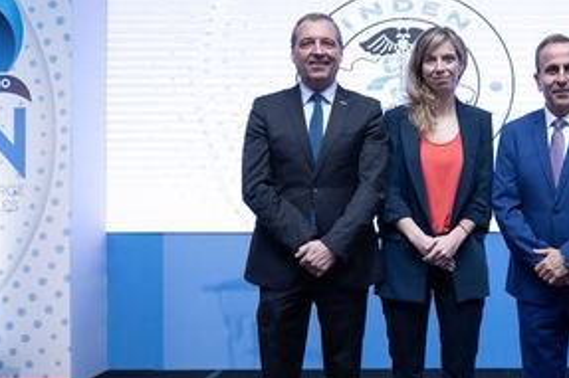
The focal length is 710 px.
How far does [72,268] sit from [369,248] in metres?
2.67

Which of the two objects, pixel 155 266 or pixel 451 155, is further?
pixel 155 266

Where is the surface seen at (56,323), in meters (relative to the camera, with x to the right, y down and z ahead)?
(-1.36, 0.83, 4.52)

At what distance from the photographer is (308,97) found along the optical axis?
247 cm

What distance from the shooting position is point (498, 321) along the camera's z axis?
451cm

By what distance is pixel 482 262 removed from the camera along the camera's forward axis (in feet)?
7.61

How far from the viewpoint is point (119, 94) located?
16.2 ft

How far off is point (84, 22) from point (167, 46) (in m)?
0.51

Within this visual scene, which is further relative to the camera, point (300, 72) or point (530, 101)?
point (530, 101)

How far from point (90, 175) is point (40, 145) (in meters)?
0.34

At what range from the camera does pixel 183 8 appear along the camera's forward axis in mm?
4873

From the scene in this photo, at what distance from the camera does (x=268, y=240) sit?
7.92 feet

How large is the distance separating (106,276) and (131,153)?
0.84 m

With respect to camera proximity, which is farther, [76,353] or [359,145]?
[76,353]

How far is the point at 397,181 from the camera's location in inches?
95.3

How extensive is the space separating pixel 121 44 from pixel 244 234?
58.8 inches

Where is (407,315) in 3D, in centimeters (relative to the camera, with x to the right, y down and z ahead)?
(41, 43, 233)

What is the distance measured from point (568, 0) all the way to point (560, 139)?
8.50 ft

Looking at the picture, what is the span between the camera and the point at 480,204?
2.35 metres

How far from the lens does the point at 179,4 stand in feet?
16.0

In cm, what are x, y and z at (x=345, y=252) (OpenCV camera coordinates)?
(20, 21, 228)
